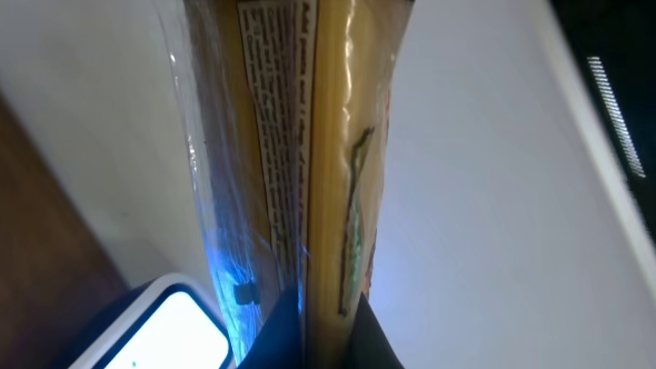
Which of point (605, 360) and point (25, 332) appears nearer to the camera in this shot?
point (25, 332)

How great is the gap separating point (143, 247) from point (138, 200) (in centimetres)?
4.1

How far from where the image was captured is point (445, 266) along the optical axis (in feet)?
0.874

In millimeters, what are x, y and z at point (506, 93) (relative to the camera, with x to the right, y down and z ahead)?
(116, -59, 235)

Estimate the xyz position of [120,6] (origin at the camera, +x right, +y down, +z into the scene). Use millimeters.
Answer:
(-149, -128, 252)

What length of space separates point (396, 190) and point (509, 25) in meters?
0.130

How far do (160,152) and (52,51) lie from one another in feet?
0.369

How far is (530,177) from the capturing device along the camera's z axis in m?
0.244

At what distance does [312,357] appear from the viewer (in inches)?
2.86

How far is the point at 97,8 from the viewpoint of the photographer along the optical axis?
0.255 metres

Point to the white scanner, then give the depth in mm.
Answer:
[159,340], 229 mm

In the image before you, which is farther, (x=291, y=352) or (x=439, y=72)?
(x=439, y=72)

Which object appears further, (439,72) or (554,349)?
(554,349)

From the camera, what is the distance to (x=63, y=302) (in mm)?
260

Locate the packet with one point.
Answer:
[304,146]

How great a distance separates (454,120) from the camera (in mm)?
242

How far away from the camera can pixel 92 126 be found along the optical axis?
0.279 meters

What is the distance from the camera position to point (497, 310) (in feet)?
0.882

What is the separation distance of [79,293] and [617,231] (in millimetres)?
393
